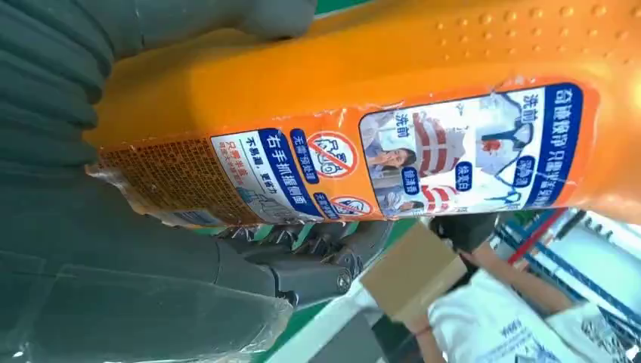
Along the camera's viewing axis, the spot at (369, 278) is 0.75 m out.
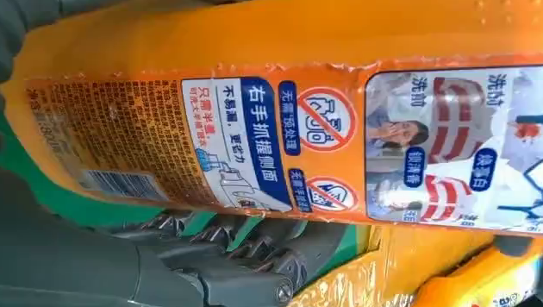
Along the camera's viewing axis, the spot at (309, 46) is 0.10 m out.
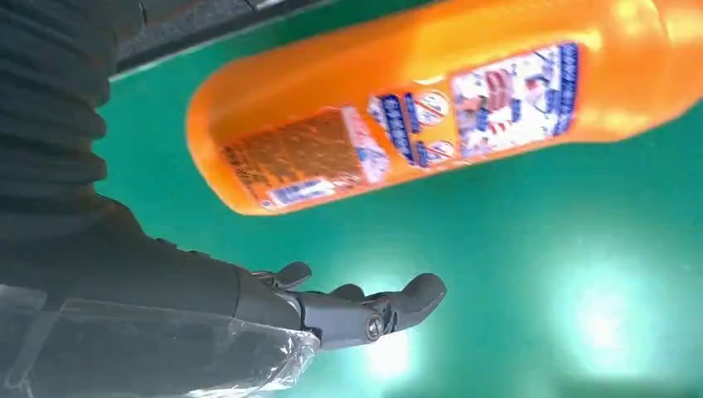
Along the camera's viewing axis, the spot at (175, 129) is 0.26 m out.
